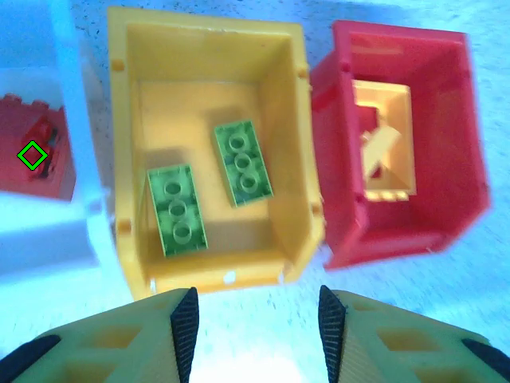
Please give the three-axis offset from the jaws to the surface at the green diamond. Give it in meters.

0.138 m to the left, 0.007 m up, 0.105 m forward.

